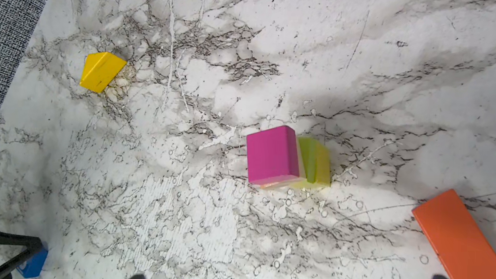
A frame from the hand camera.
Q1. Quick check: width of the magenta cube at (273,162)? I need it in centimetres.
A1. ~3.3 cm

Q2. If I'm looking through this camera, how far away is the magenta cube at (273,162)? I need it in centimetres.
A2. ~17.7 cm

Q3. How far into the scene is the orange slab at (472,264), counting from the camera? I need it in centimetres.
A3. ~17.2 cm

